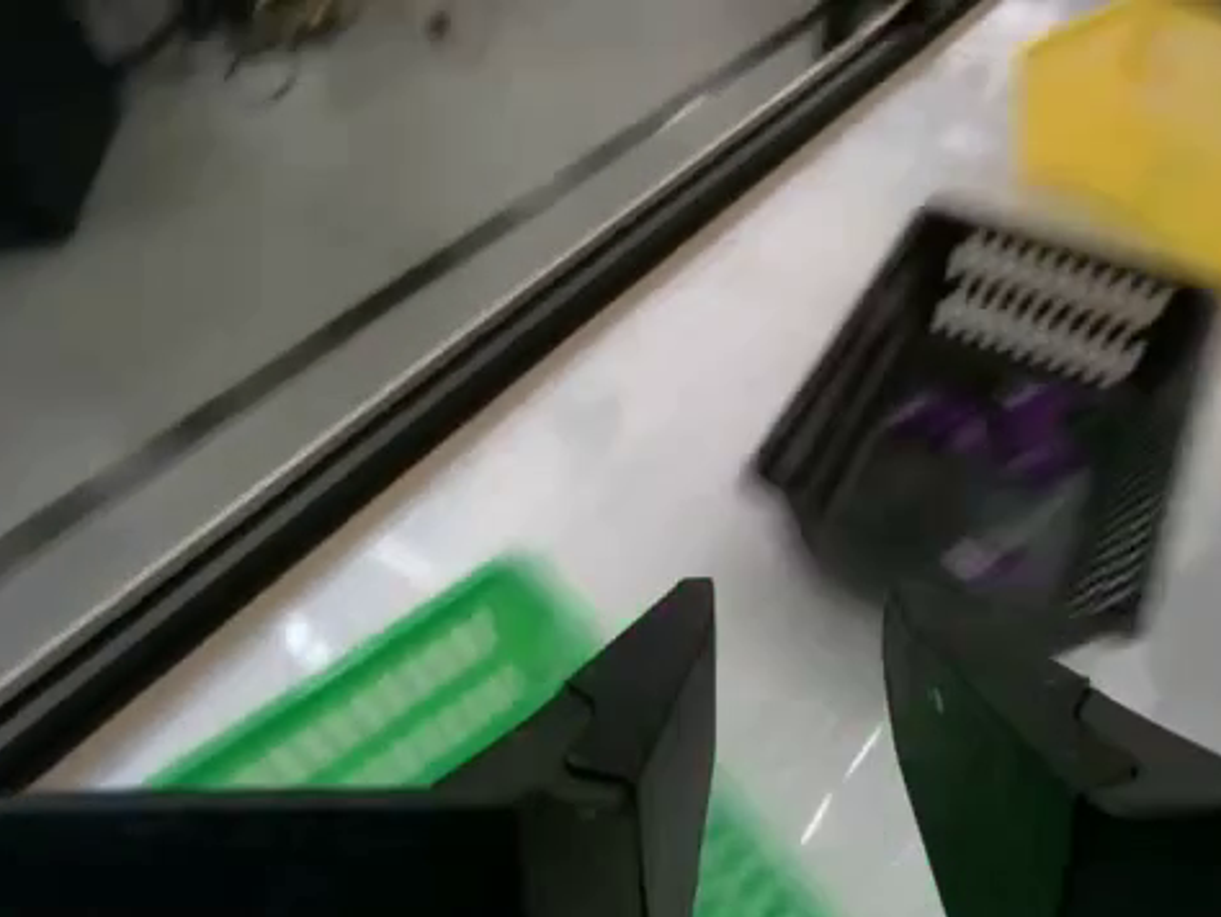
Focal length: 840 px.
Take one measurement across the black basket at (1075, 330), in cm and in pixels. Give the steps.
Physical size ≈ 11.0 cm
Opposite edges: (815, 372), (1170, 479)
Apparent size = sqrt((1170 - 815)^2 + (479 - 372)^2) = 371 px
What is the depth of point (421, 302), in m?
1.660
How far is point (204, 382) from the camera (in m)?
1.533
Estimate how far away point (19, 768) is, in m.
0.238
